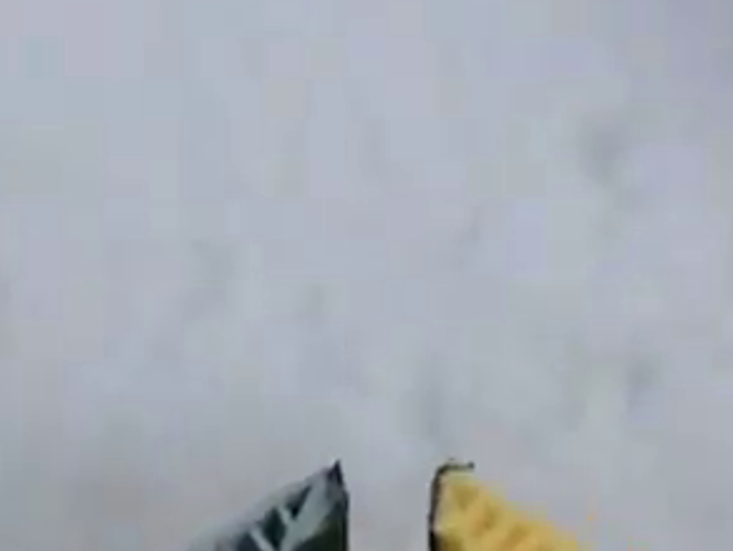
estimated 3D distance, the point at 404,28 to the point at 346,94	2.1 cm.
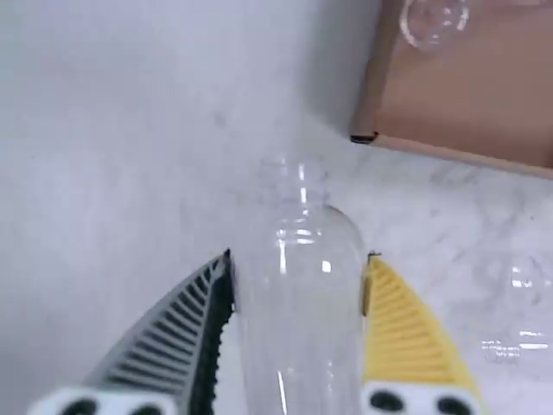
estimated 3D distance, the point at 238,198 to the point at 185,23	10.5 cm.
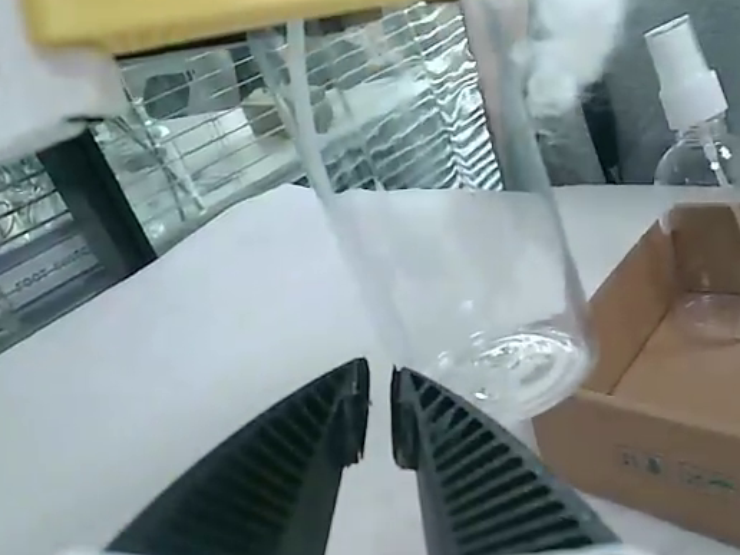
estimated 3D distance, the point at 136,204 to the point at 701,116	64.9 cm.
